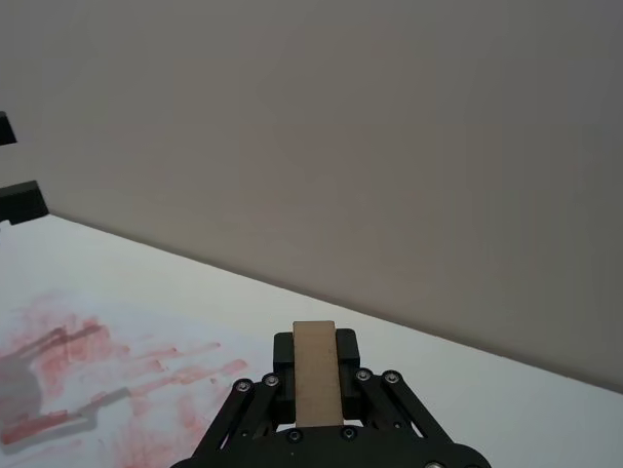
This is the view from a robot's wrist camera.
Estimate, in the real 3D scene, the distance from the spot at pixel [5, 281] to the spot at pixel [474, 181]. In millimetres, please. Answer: 461 millimeters
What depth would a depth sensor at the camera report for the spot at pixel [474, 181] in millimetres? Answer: 349 millimeters
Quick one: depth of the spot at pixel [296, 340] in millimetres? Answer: 157 millimeters
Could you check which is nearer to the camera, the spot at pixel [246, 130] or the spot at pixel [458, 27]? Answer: The spot at pixel [458, 27]
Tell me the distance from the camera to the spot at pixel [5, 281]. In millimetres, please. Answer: 398 millimeters
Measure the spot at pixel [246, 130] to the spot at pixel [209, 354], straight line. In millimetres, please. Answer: 214 millimeters
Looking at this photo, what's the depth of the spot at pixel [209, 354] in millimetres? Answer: 350 millimeters
